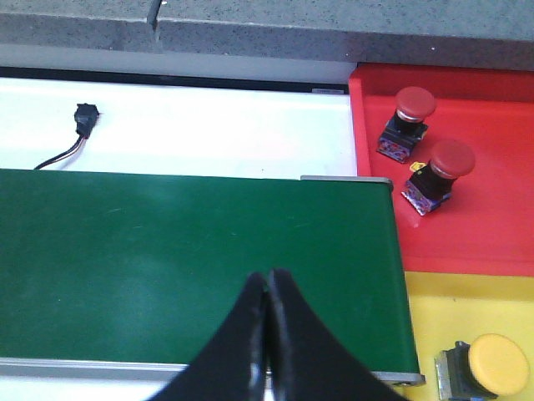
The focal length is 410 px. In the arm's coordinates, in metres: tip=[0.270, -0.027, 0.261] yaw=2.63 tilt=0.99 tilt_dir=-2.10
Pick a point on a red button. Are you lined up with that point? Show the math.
Red button: at (415, 102)
Going straight down, the gripper lands: below the image
Offset right in the image ≈ 0.140 m
Offset up in the image ≈ 0.249 m
Image right, in the arm's axes = (cos(yaw), sin(yaw)) = (cos(2.63), sin(2.63)) = (-0.872, 0.490)
Image up, in the arm's axes = (-sin(yaw), cos(yaw)) = (-0.490, -0.872)
Move = offset right * image right + offset up * image up = 0.140 * (-0.872, 0.490) + 0.249 * (-0.490, -0.872) = (-0.244, -0.149) m
Goal = tip + move = (0.270, -0.027) + (-0.244, -0.149) = (0.026, -0.176) m
Distance to move = sqrt((-0.244)^2 + (-0.149)^2) = 0.286 m
Lined up (within 0.02 m)? 0.286 >= 0.02, so no
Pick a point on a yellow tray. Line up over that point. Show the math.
Yellow tray: at (455, 307)
Going straight down, the gripper lands: below the image
Offset right in the image ≈ 0.163 m
Offset up in the image ≈ 0.087 m
Image right, in the arm's axes = (cos(yaw), sin(yaw)) = (cos(2.63), sin(2.63)) = (-0.872, 0.490)
Image up, in the arm's axes = (-sin(yaw), cos(yaw)) = (-0.490, -0.872)
Move = offset right * image right + offset up * image up = 0.163 * (-0.872, 0.490) + 0.087 * (-0.490, -0.872) = (-0.185, 0.004) m
Goal = tip + move = (0.270, -0.027) + (-0.185, 0.004) = (0.085, -0.023) m
Distance to move = sqrt((-0.185)^2 + 0.004^2) = 0.185 m
Lined up already (within 0.02 m)? 0.185 >= 0.02, so no
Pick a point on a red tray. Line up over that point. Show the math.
Red tray: at (479, 233)
Going straight down, the gripper lands: below the image
Offset right in the image ≈ 0.204 m
Offset up in the image ≈ 0.157 m
Image right, in the arm's axes = (cos(yaw), sin(yaw)) = (cos(2.63), sin(2.63)) = (-0.872, 0.490)
Image up, in the arm's axes = (-sin(yaw), cos(yaw)) = (-0.490, -0.872)
Move = offset right * image right + offset up * image up = 0.204 * (-0.872, 0.490) + 0.157 * (-0.490, -0.872) = (-0.255, -0.037) m
Goal = tip + move = (0.270, -0.027) + (-0.255, -0.037) = (0.015, -0.064) m
Distance to move = sqrt((-0.255)^2 + (-0.037)^2) = 0.258 m
Lined up already (within 0.02 m)? 0.258 >= 0.02, so no
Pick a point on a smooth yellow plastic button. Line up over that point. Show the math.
Smooth yellow plastic button: at (497, 361)
Going straight down, the gripper lands: below the image
Offset right in the image ≈ 0.147 m
Offset up in the image ≈ 0.024 m
Image right, in the arm's axes = (cos(yaw), sin(yaw)) = (cos(2.63), sin(2.63)) = (-0.872, 0.490)
Image up, in the arm's axes = (-sin(yaw), cos(yaw)) = (-0.490, -0.872)
Move = offset right * image right + offset up * image up = 0.147 * (-0.872, 0.490) + 0.024 * (-0.490, -0.872) = (-0.140, 0.051) m
Goal = tip + move = (0.270, -0.027) + (-0.140, 0.051) = (0.130, 0.024) m
Distance to move = sqrt((-0.140)^2 + 0.051^2) = 0.149 m
Lined up already (within 0.02 m)? 0.149 >= 0.02, so no
